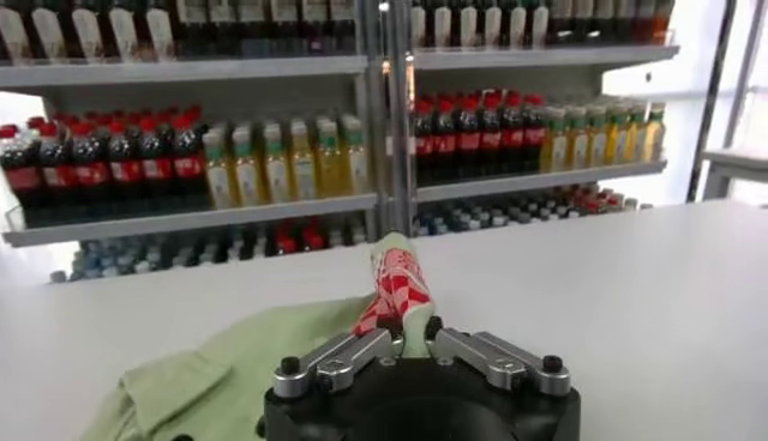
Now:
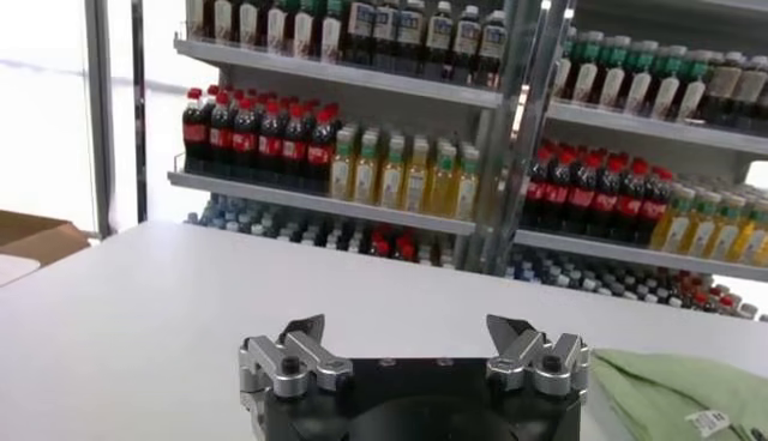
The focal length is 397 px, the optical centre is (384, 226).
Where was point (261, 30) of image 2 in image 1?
[70, 38]
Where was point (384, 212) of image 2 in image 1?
[281, 208]
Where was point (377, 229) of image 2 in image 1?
[280, 228]
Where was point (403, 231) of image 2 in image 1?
[308, 222]
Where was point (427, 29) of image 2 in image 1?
[270, 2]
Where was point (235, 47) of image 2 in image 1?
[44, 64]
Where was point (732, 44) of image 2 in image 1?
out of view
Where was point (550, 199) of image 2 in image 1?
[441, 150]
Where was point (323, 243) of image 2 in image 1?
[224, 259]
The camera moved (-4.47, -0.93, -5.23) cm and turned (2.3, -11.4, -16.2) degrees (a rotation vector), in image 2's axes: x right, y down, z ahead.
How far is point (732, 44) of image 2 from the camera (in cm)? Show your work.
Match in image 1: out of view, so can't triangulate
Estimated depth ≈ 124.2 cm
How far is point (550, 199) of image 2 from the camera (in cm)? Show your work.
Match in image 1: (441, 150)
Lens distortion: small
Corrected for the turn = (441, 150) rotated by (-2.3, 11.4, 16.2) degrees = (542, 194)
Disparity in x = 542 − 550 = -8 px, too small to triangulate
Estimated depth ≈ 111.1 cm
